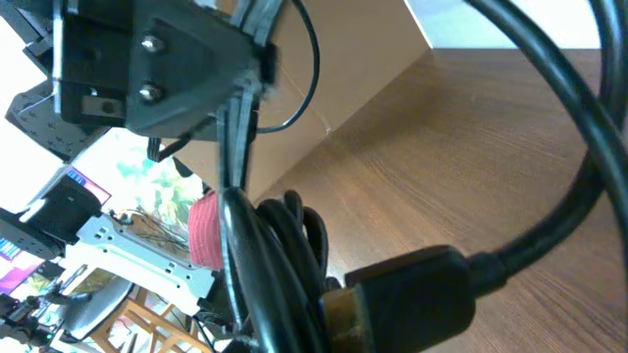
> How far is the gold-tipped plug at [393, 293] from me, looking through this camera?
2.9 inches
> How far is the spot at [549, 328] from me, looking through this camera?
13.0 inches
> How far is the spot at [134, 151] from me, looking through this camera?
95.3 inches
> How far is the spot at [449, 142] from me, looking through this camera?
25.2 inches
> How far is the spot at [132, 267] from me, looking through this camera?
17.7 inches
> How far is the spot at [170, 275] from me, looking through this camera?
18.1 inches
